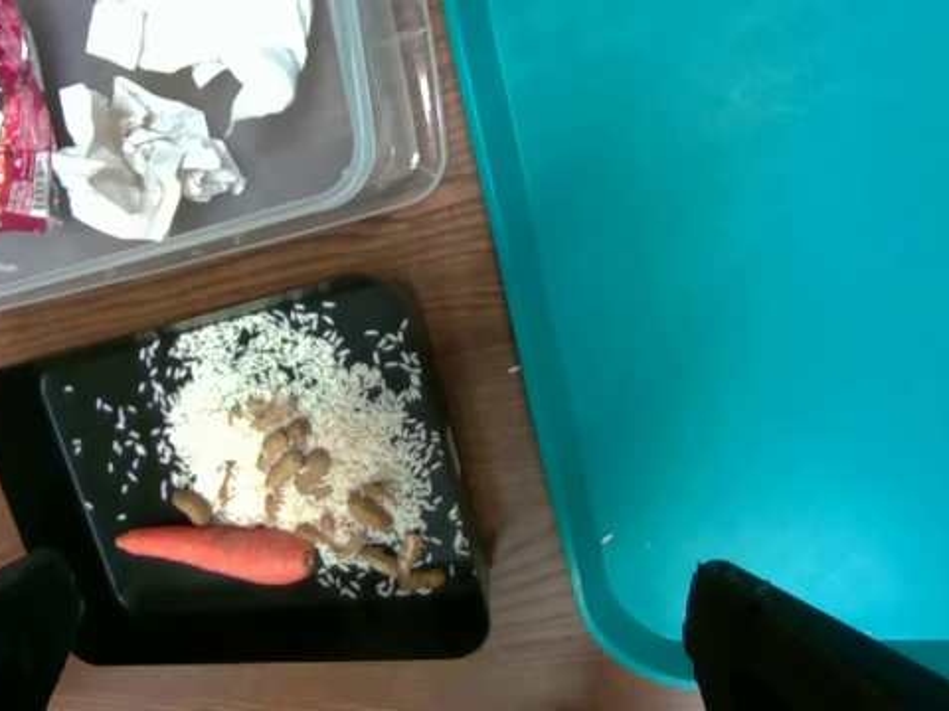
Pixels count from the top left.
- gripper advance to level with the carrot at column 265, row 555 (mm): 192
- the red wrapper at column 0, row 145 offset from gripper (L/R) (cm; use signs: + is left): 20
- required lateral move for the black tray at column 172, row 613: left
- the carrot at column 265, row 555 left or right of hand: left
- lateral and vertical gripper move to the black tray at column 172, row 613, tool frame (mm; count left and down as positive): [133, 251]
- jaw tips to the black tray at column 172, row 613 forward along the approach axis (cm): 22
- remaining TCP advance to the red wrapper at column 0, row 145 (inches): 11
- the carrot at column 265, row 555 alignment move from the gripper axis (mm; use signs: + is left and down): [63, 176]
